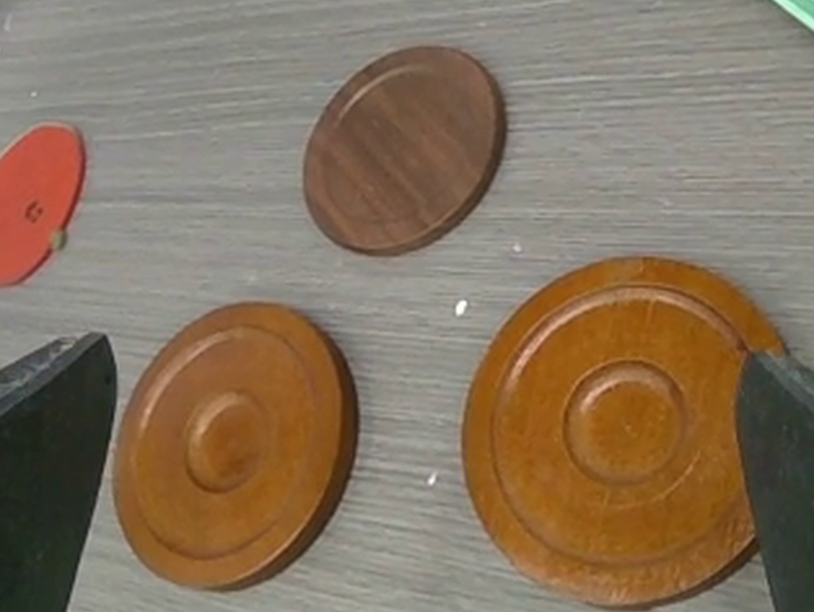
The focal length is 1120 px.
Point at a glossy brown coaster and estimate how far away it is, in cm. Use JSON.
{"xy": [602, 465], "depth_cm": 34.9}
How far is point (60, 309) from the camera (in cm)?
51.4
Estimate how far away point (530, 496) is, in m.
0.354
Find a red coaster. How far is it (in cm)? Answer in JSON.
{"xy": [22, 208], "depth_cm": 55.3}
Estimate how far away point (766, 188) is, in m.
0.363
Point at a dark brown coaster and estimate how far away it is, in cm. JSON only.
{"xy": [410, 130], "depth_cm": 44.0}
